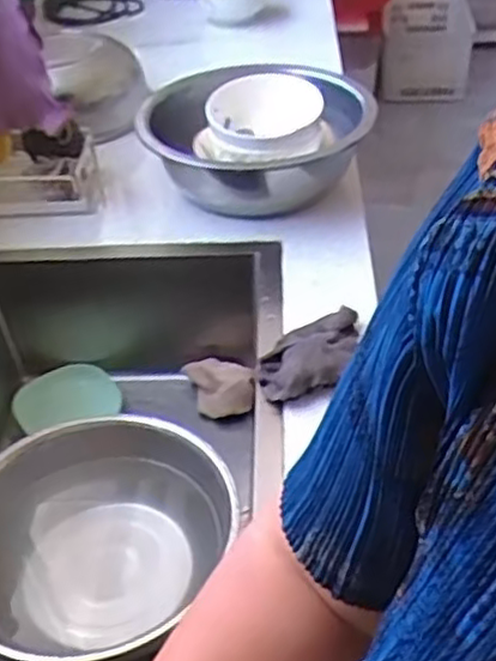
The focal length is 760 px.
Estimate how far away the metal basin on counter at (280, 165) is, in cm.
102.0
